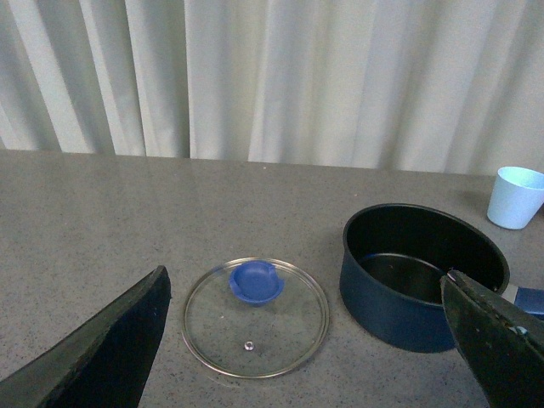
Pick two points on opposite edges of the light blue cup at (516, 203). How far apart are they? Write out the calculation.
Physical size ≈ 10.4 cm
Endpoints: (510, 228), (525, 168)
Size in pixels = sqrt((525 - 510)^2 + (228 - 168)^2) = 62 px
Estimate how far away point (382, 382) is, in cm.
32.4
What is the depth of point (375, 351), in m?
0.352
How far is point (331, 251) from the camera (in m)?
0.491
